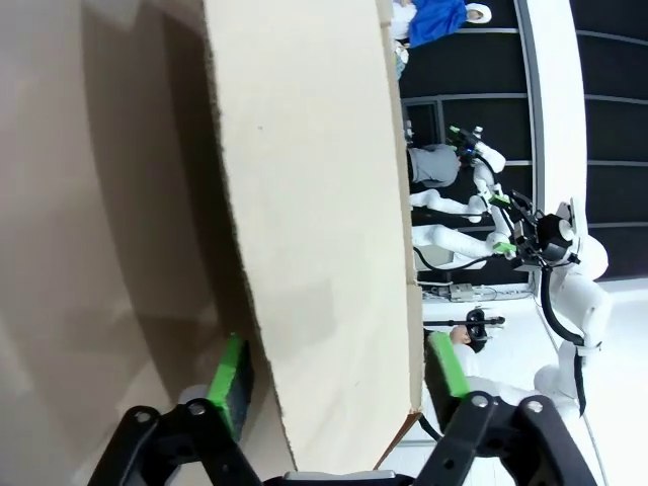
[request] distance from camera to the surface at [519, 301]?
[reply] about 4.66 metres
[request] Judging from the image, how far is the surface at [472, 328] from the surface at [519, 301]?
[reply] about 3.46 metres
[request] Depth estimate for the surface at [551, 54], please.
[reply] about 3.34 metres
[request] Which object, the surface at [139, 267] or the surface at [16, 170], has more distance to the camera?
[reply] the surface at [139, 267]
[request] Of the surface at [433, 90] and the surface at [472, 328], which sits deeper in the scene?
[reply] the surface at [433, 90]
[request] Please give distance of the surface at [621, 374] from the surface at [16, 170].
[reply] about 4.45 metres
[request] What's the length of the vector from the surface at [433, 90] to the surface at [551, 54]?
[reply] about 1.60 metres
